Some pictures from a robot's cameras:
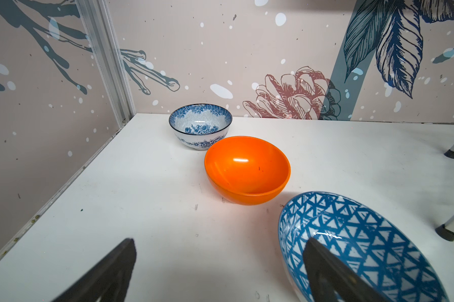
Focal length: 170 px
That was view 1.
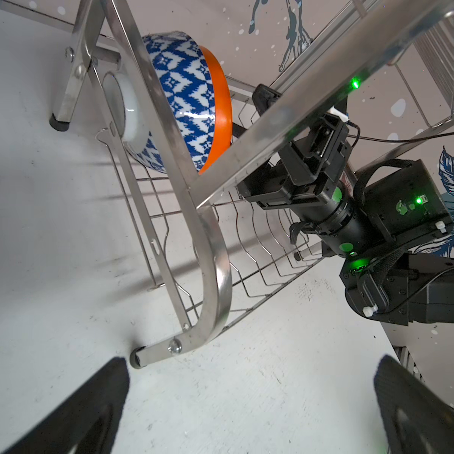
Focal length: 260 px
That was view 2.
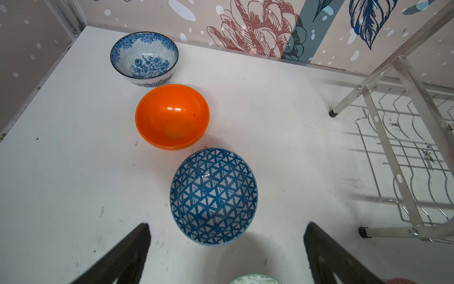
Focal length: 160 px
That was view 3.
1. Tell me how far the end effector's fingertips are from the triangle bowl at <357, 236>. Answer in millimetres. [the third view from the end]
173
